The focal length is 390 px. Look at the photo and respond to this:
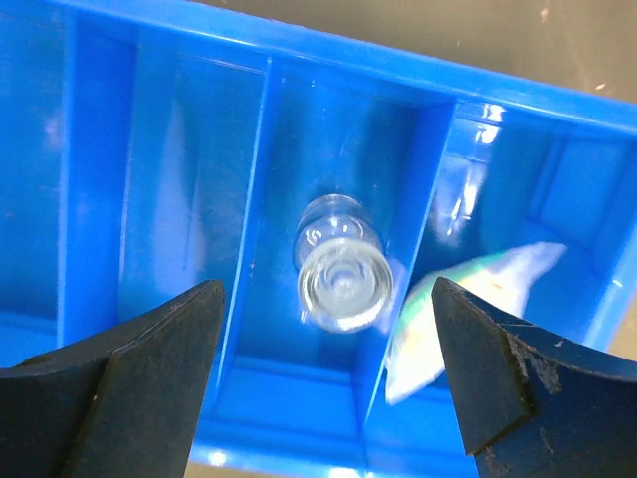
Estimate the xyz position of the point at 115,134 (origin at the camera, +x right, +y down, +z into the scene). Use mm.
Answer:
(-113, -57, 209)

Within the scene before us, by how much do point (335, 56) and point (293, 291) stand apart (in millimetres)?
153

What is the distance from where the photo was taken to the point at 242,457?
0.188 meters

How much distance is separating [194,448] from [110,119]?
172 mm

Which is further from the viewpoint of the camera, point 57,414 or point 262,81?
point 262,81

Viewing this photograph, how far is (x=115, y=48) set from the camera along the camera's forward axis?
0.189 m

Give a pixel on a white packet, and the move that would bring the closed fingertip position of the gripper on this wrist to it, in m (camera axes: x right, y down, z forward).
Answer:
(416, 351), offset (0.047, 0.039, 0.052)

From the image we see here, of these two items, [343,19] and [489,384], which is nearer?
[489,384]

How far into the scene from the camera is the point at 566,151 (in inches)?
8.25

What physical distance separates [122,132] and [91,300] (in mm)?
96

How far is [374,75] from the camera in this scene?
5.58 inches

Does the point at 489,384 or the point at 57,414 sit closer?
the point at 57,414

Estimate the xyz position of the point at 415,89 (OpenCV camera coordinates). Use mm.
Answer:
(35, -58, 149)

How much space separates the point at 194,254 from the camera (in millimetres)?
245

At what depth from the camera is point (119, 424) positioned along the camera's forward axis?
0.078 metres

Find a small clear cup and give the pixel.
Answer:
(341,270)

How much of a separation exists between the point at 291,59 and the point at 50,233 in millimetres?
196

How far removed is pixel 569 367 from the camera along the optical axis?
6.5cm

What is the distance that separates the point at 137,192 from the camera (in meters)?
0.234
